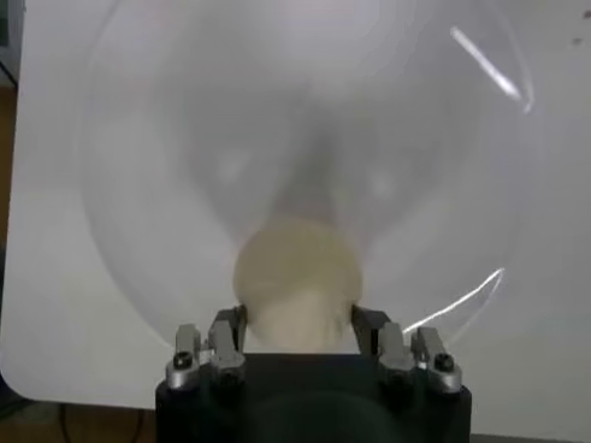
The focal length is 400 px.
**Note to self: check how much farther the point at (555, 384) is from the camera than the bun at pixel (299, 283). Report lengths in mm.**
80 mm

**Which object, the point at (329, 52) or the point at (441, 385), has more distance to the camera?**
the point at (329, 52)

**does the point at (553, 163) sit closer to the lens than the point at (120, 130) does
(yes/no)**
no

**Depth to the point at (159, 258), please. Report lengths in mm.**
271 mm

